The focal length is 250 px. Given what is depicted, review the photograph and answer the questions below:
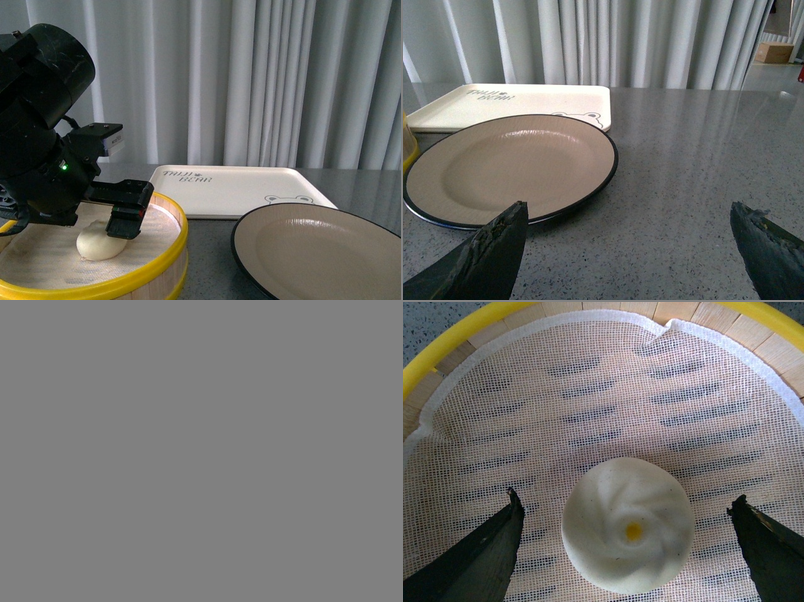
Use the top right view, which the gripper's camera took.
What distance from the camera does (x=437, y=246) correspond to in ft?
0.760

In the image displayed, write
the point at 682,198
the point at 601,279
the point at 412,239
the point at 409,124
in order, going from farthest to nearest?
the point at 409,124, the point at 682,198, the point at 412,239, the point at 601,279

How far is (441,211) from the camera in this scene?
0.209m

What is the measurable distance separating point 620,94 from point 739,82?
34.9cm

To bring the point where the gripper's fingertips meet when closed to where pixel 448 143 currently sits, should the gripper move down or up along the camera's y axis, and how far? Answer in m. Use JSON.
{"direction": "up", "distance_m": 0.034}

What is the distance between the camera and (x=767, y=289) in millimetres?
80

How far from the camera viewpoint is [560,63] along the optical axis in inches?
26.72

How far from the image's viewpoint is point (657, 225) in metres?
0.258

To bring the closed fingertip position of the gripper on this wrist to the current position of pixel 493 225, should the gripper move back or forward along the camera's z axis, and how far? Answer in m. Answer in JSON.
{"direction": "back", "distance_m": 0.020}

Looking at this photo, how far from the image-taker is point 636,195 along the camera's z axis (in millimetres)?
301

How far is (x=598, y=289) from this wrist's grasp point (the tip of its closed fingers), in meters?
0.132

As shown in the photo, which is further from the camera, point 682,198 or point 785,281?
point 682,198

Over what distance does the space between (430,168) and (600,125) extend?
0.282 meters

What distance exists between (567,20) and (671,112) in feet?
1.118

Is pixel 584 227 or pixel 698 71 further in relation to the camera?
pixel 698 71

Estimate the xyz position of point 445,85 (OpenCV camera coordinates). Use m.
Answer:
(-0.459, -0.197, 0.716)

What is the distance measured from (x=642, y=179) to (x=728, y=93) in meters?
0.497

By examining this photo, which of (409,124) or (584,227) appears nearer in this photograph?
(584,227)

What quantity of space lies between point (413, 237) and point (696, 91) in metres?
0.682

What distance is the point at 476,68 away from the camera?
0.676 m

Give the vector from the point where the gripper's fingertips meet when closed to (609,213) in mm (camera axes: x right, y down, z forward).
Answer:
(-1, 44, 172)

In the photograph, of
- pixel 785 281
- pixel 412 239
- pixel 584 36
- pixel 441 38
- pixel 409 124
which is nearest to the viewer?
pixel 785 281

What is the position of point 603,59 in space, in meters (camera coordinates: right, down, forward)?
(-0.002, -0.252, 0.669)

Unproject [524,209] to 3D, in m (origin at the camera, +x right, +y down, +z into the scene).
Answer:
(-0.030, 0.022, 0.096)

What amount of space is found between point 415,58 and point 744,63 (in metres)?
0.899

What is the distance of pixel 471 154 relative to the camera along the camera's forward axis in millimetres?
312

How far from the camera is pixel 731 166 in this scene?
36.4 cm
